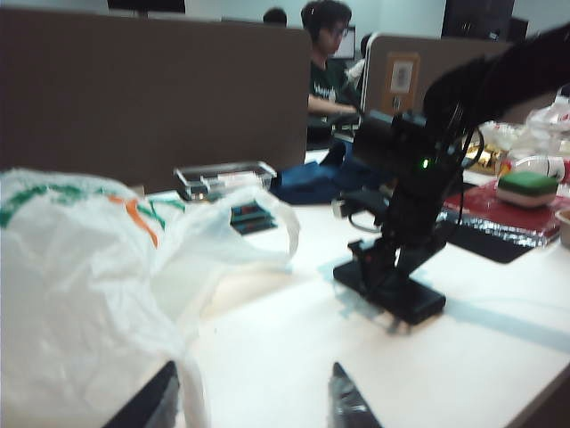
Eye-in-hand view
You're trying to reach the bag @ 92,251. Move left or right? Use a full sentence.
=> In this image, the bag @ 92,251 sits on the gripper's left.
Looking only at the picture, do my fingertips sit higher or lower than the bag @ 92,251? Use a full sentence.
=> The fingertips are lower in the picture.
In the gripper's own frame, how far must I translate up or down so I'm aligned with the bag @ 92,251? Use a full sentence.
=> For the arm to point straight at the bag @ 92,251, its up/down shift in the end effector's frame is 0.111 m down.
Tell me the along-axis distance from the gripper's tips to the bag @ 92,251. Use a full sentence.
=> The gripper's remaining advance to be level with the bag @ 92,251 is 0.214 m.
